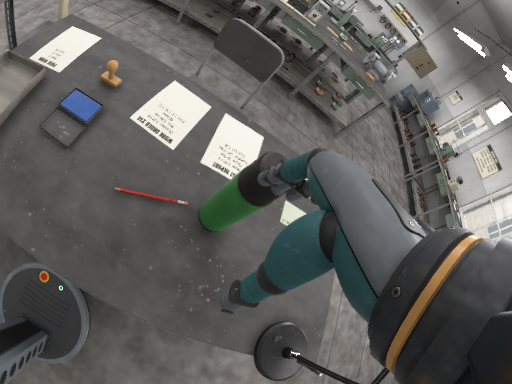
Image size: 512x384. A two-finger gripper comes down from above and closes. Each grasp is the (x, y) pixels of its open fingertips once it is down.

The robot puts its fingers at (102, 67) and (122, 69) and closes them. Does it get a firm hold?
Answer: Yes

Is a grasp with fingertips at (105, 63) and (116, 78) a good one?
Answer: Yes

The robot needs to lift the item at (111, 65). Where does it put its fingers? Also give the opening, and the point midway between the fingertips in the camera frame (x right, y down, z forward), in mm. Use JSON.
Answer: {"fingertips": [[101, 68], [123, 72]], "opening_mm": 65, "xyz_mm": [-380, -322, 477]}

